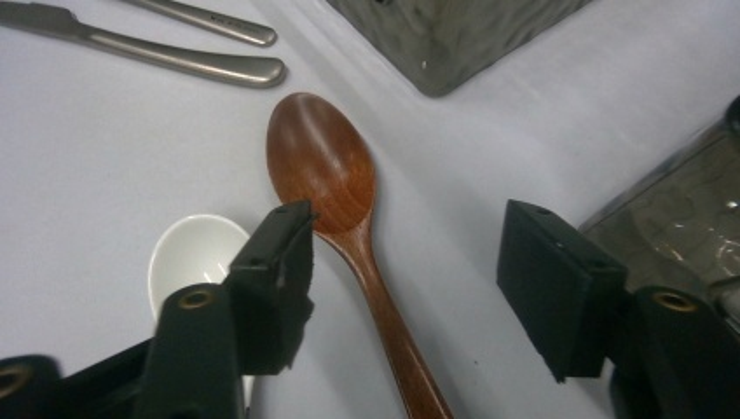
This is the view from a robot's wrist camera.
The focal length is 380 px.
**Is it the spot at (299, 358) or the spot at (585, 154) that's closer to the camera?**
spot at (299, 358)

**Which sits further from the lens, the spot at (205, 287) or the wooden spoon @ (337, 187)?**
wooden spoon @ (337, 187)

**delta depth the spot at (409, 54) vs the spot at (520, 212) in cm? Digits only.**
8

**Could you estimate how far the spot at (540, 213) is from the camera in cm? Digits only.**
9

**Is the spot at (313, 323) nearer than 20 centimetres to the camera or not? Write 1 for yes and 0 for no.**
1

